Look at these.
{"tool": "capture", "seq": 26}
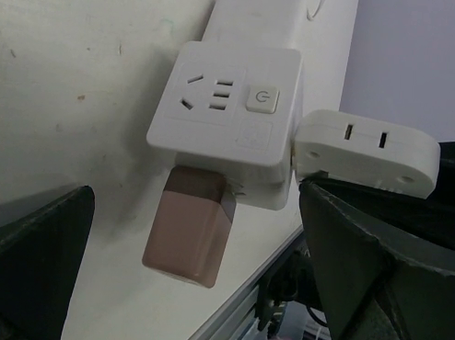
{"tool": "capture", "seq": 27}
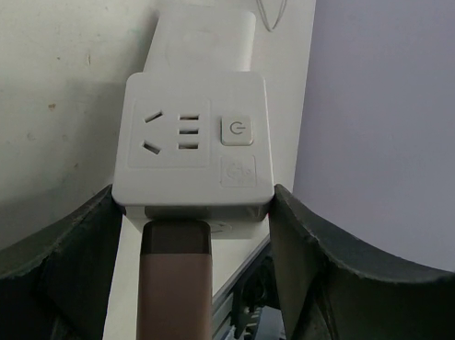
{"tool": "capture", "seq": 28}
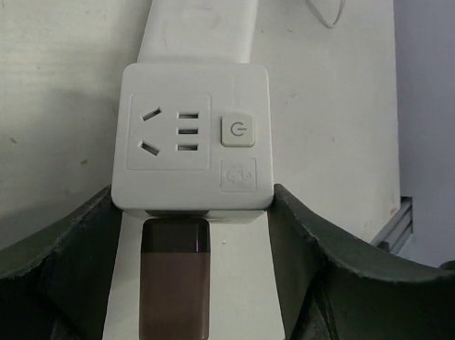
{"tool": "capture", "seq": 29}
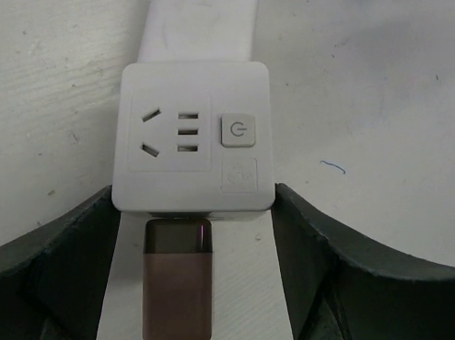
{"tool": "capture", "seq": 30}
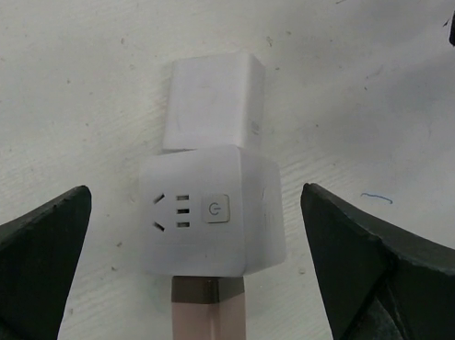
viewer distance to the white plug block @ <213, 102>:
8 in
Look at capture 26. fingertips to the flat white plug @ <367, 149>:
3 in
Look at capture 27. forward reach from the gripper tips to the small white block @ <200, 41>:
3 in
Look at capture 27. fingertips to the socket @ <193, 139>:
1 in
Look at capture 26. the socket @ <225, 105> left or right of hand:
Right
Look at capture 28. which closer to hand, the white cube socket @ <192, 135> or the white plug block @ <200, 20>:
The white cube socket
